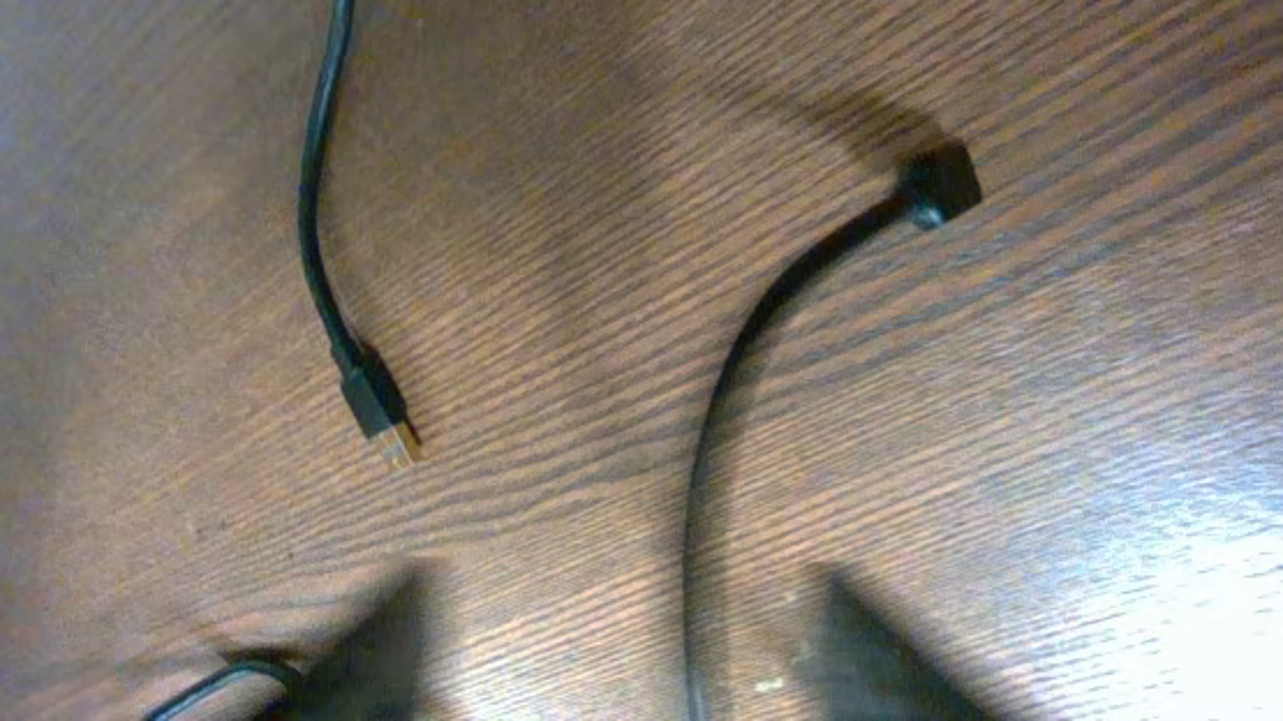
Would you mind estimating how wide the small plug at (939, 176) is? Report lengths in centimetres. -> about 1.5 cm
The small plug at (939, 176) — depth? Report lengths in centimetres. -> about 16.5 cm
